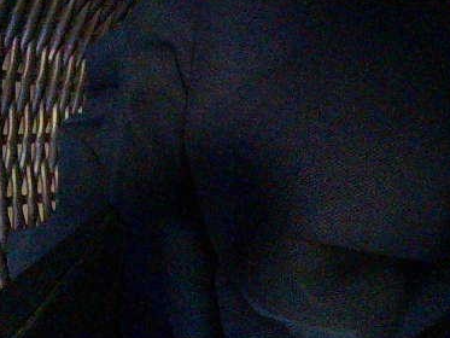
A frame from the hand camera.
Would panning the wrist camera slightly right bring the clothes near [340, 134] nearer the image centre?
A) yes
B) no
A

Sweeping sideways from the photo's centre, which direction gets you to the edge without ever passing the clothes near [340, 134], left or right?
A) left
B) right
A

